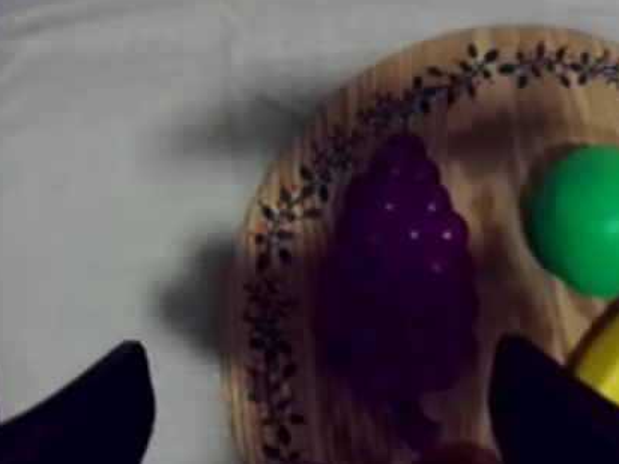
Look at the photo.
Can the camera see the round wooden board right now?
Yep
